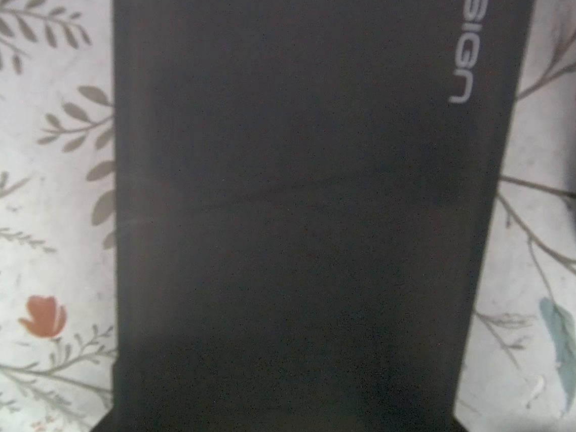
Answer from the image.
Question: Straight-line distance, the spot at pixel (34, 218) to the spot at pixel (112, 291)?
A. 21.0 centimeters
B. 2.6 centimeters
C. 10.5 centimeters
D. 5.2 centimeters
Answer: B

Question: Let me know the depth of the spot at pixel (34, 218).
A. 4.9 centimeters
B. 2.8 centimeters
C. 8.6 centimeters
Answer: C

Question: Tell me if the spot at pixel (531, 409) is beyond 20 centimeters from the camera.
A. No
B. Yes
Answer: A

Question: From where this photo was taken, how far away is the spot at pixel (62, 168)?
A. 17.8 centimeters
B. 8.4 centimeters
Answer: B

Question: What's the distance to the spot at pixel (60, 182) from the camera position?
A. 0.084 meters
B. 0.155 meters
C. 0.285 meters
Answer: A

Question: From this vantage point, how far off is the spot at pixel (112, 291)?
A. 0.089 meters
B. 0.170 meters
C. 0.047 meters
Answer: A

